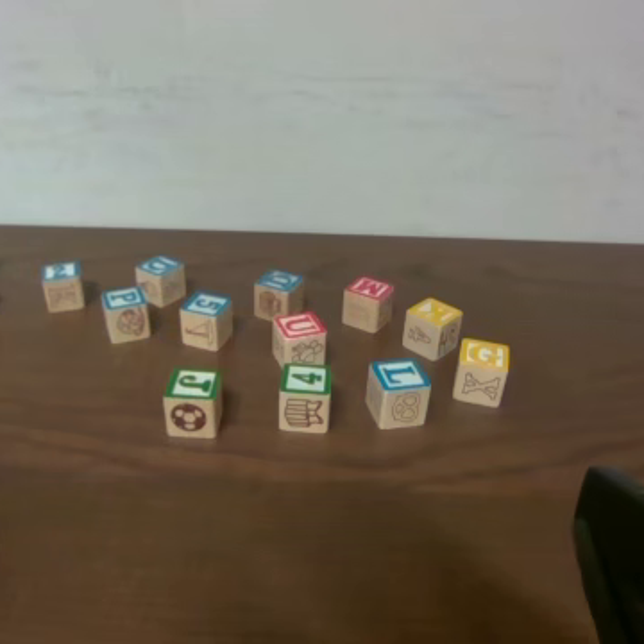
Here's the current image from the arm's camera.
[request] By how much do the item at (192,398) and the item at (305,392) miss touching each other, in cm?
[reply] 3.4 cm
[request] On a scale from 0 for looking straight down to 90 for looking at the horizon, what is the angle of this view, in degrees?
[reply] 59 degrees
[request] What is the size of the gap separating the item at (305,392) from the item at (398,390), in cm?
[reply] 2.7 cm
